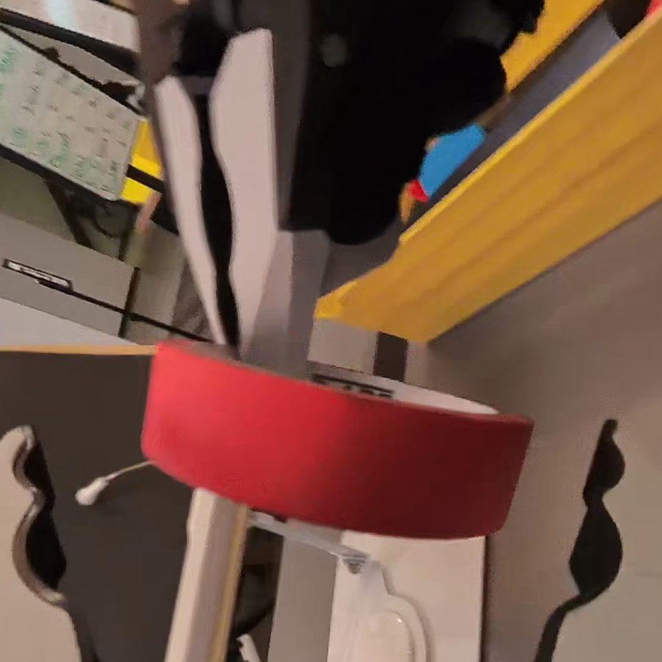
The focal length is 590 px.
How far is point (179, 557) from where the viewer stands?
0.977 ft

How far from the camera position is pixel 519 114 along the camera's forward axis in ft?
1.295

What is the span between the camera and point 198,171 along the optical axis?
0.179 metres

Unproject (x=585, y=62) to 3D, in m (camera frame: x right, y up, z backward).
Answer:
(0.130, 0.130, -0.347)

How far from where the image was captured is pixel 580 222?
1.195 ft

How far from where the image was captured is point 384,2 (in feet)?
0.497

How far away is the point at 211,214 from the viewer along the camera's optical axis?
18.4cm

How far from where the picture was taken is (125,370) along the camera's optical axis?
0.372 metres

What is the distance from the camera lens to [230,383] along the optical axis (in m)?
0.111

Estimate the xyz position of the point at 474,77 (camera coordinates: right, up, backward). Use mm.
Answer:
(36, 61, -172)

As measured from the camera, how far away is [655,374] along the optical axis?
12.04 inches
